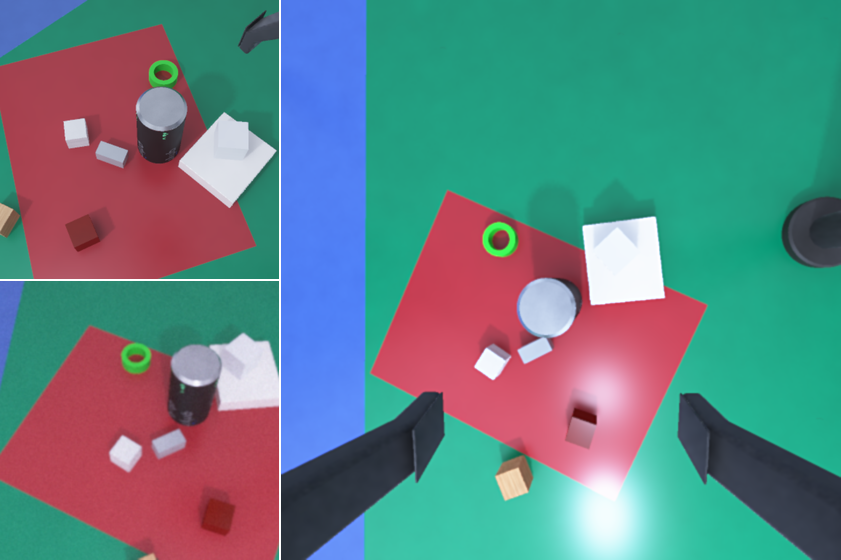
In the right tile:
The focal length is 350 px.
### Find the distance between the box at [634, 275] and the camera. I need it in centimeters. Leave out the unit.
46.5

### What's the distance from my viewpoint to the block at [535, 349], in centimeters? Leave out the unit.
48.5

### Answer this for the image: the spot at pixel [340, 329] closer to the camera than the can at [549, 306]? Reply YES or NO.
NO

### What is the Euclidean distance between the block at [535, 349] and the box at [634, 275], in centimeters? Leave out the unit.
16.9

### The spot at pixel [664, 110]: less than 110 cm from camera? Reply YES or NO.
YES

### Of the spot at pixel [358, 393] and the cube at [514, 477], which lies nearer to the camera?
cube at [514, 477]

